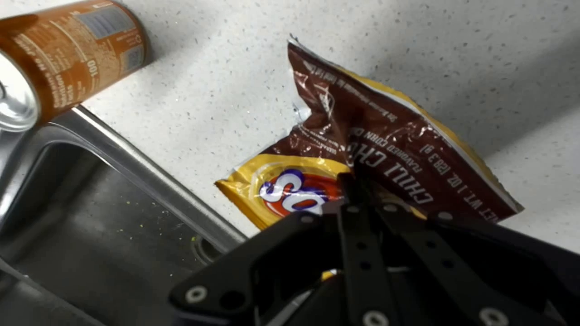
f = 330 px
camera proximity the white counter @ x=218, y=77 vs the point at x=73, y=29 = point at x=73, y=29
